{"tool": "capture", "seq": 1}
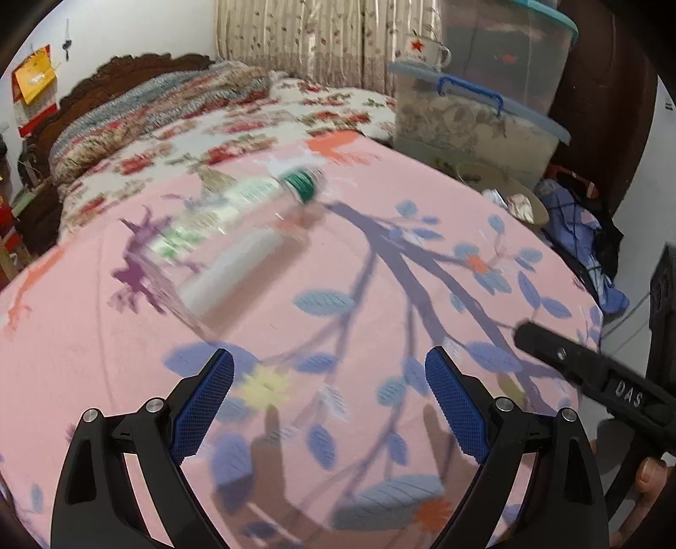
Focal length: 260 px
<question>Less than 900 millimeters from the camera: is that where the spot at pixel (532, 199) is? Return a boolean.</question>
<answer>true</answer>
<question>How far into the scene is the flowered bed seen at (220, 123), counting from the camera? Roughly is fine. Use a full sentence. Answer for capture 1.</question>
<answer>Seen from the camera, the flowered bed seen at (220, 123) lies at a depth of 849 millimeters.</answer>
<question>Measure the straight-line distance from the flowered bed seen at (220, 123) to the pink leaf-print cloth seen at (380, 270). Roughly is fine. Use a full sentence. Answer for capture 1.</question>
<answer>The direct distance between the flowered bed seen at (220, 123) and the pink leaf-print cloth seen at (380, 270) works out to 1031 millimeters.</answer>
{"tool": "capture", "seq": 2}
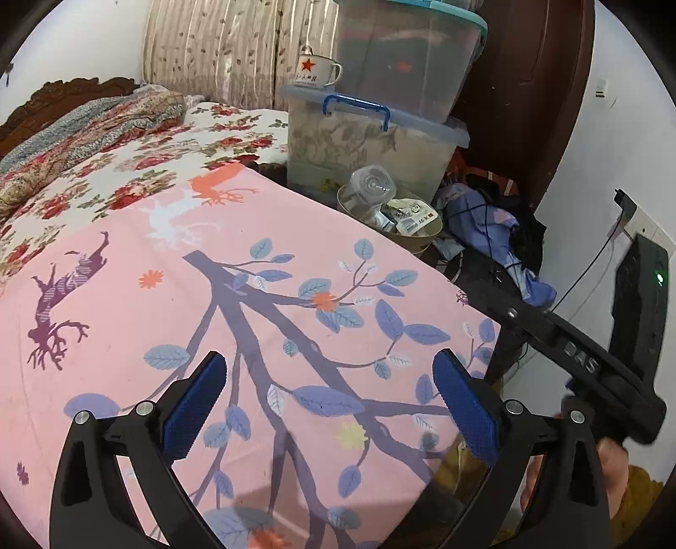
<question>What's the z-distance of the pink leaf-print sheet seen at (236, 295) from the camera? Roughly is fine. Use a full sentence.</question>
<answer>Looking through the camera, the pink leaf-print sheet seen at (236, 295) is about 259 millimeters away.</answer>
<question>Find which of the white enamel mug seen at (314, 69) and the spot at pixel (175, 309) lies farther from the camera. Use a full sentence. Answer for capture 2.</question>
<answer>Comparing the white enamel mug seen at (314, 69) with the spot at pixel (175, 309), the object at greater depth is the white enamel mug seen at (314, 69).</answer>
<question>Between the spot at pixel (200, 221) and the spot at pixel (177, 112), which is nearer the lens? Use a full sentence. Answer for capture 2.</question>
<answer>The nearer to the camera, of the spot at pixel (177, 112) and the spot at pixel (200, 221), is the spot at pixel (200, 221).</answer>
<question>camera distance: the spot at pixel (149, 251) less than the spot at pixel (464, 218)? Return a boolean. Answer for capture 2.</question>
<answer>true</answer>
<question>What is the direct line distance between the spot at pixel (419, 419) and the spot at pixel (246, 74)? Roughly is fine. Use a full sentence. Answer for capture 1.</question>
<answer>The distance of the spot at pixel (419, 419) from the spot at pixel (246, 74) is about 1674 millimeters.</answer>
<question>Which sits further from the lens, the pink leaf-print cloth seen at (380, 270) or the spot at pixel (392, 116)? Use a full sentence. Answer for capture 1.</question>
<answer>Of the pair the spot at pixel (392, 116) and the pink leaf-print cloth seen at (380, 270), the one farther out is the spot at pixel (392, 116).</answer>
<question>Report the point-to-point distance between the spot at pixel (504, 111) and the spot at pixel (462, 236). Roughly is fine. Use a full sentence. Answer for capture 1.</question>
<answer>Measured in 3D, the distance from the spot at pixel (504, 111) to the spot at pixel (462, 236) is 393 millimeters.</answer>
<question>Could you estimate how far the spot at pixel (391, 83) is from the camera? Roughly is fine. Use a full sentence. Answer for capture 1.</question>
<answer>The camera is separated from the spot at pixel (391, 83) by 1030 millimeters.</answer>
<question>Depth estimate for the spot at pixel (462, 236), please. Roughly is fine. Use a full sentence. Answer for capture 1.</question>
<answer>From where the picture was taken, the spot at pixel (462, 236) is about 274 millimeters away.</answer>
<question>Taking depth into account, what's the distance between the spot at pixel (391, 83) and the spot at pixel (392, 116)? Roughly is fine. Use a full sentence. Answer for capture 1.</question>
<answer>Measured in 3D, the distance from the spot at pixel (391, 83) to the spot at pixel (392, 116) is 389 millimeters.</answer>
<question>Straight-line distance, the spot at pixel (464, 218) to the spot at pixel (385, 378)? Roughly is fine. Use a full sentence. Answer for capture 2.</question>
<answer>In the real scene, the spot at pixel (464, 218) and the spot at pixel (385, 378) are separated by 706 millimeters, point to point.</answer>
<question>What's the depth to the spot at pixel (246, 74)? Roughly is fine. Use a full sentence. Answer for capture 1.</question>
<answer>Relative to the camera, the spot at pixel (246, 74) sits at a depth of 1065 millimeters.</answer>
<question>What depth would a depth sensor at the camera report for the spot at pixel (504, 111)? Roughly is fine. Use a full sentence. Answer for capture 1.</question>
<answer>Seen from the camera, the spot at pixel (504, 111) lies at a depth of 368 millimeters.</answer>
